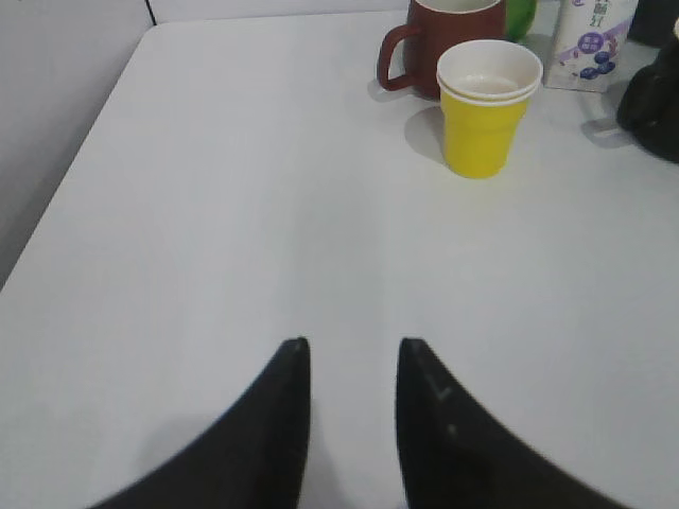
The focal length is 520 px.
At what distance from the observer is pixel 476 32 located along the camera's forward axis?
0.429 meters

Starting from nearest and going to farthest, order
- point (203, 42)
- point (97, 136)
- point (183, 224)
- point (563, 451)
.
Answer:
point (563, 451), point (183, 224), point (97, 136), point (203, 42)

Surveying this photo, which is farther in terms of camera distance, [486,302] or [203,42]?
[203,42]

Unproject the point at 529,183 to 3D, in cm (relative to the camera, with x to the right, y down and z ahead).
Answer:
(14.5, -4.0, 39.9)

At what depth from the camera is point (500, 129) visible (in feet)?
1.219

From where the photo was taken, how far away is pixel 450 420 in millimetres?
84

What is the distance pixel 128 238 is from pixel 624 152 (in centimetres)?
38.8

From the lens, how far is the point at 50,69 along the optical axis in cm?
48.3

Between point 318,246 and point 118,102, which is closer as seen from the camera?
point 318,246

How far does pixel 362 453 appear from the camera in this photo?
272 mm

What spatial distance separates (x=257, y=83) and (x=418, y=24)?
170 millimetres

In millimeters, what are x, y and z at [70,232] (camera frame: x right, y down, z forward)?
(-202, -3, 396)

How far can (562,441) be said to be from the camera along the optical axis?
26.9cm

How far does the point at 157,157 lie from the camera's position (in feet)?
1.477

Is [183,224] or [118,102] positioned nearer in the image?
[183,224]

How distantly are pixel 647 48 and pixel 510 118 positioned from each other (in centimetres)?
26.0

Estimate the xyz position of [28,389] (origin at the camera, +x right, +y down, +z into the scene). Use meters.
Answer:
(-0.183, 0.090, 0.310)

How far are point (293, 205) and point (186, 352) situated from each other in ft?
0.451

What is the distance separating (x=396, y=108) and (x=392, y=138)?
1.72 inches

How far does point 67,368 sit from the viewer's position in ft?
1.044

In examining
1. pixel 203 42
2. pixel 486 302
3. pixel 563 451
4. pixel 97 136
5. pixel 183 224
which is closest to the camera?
pixel 563 451

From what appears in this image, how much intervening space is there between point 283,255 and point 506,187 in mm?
177

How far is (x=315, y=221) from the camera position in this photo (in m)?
0.387
